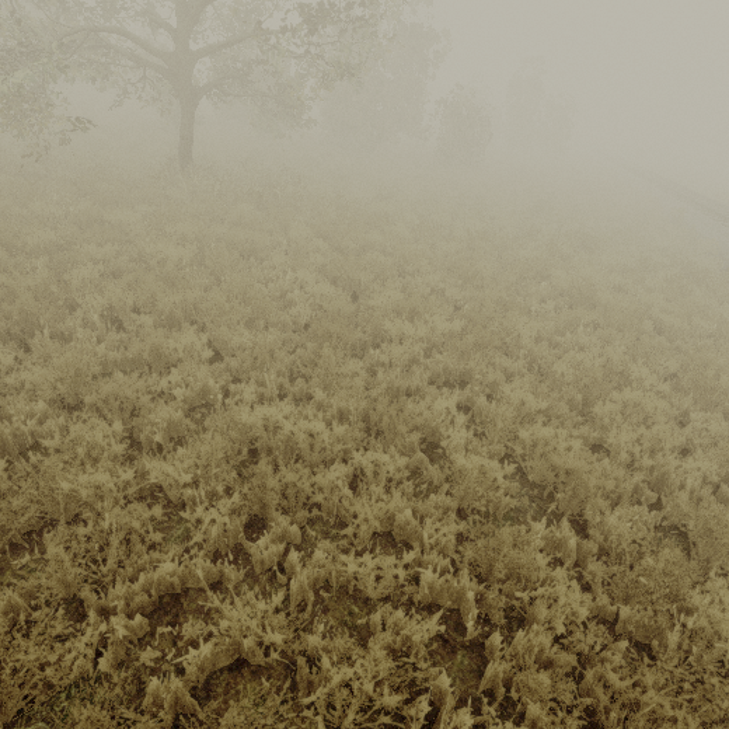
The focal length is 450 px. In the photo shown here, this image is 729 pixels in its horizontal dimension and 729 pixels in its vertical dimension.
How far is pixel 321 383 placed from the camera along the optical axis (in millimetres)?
5716

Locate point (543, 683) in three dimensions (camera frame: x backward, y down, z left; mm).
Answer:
(-2990, 2091, -1186)

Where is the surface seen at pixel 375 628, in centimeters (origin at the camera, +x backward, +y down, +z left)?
(-346, 196, -9)

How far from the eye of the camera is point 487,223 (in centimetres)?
1294

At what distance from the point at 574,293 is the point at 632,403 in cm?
393

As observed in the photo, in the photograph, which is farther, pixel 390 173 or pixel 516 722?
pixel 390 173

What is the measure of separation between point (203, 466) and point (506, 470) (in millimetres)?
2945

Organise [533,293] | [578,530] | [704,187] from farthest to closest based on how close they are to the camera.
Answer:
1. [704,187]
2. [533,293]
3. [578,530]

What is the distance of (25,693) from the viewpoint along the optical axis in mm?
2864

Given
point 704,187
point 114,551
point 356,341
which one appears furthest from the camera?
point 704,187

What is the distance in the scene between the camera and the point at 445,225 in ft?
42.2

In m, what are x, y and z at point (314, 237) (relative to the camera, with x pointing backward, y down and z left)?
(-10.08, -2.89, 1.09)

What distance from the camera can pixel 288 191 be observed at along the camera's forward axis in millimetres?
12794

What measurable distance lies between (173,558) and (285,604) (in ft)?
3.18

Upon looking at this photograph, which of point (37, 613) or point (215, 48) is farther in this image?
point (215, 48)

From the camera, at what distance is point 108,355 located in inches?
225

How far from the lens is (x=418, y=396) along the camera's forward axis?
5567 mm

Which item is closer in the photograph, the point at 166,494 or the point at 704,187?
the point at 166,494

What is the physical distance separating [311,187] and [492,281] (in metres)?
7.62

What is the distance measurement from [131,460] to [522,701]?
3984 mm

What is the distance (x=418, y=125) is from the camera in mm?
24011

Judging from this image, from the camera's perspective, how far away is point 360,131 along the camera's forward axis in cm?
2204

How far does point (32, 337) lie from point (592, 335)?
863cm
